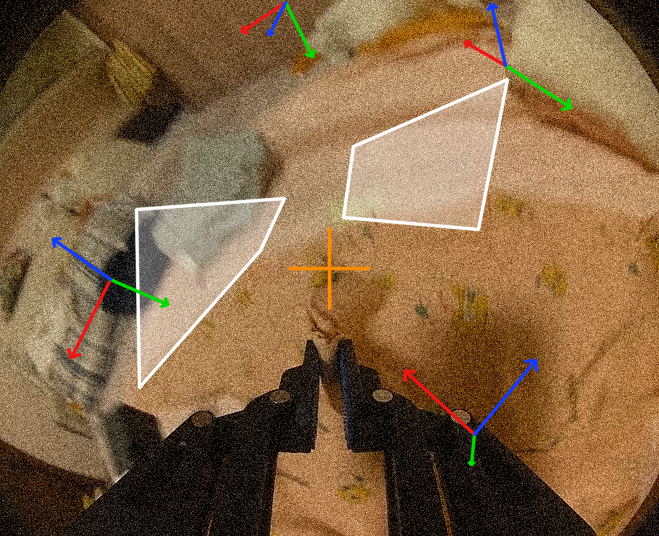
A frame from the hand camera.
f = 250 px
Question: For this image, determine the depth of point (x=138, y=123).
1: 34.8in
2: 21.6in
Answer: 1: 34.8in

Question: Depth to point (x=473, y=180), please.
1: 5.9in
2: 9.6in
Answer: 2: 9.6in

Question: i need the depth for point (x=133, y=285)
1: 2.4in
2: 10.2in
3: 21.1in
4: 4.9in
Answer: 3: 21.1in

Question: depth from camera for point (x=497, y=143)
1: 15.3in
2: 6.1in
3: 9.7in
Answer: 3: 9.7in

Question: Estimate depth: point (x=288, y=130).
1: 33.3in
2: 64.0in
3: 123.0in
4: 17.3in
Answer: 4: 17.3in

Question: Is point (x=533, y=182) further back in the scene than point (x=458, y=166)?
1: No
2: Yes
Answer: 1: No

